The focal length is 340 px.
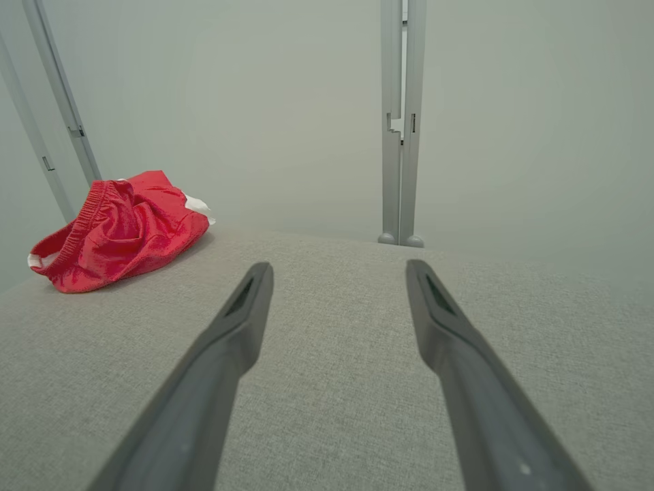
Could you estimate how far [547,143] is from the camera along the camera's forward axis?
1.898 ft

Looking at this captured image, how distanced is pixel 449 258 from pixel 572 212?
1.181ft

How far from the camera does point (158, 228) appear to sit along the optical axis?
1.496ft

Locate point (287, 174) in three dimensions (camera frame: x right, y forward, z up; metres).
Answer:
(-0.096, 0.824, 0.174)

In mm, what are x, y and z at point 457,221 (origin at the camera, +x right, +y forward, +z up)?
(274, 704, 51)

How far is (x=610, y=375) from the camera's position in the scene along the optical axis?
23.8 centimetres

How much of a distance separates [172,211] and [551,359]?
47.7 centimetres

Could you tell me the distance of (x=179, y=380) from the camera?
0.222ft

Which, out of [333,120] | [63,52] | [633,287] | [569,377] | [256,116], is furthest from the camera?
[63,52]

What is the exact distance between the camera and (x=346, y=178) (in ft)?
2.513

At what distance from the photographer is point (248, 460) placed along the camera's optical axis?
0.209 metres

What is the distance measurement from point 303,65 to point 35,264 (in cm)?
58.1

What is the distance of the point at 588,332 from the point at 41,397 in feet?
1.504

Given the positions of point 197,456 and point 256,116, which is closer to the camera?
point 197,456

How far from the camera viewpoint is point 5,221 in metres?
0.751

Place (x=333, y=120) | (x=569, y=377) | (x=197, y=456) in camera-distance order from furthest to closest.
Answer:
(x=333, y=120) > (x=569, y=377) > (x=197, y=456)

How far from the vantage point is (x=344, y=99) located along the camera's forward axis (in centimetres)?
68.9

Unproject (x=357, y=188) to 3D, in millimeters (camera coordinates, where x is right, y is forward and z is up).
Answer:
(72, 765, 129)

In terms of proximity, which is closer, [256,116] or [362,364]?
[362,364]

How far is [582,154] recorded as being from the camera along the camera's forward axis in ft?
1.851

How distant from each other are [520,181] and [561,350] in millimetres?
449

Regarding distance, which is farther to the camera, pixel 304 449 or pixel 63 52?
pixel 63 52

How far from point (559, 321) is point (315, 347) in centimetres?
21.7
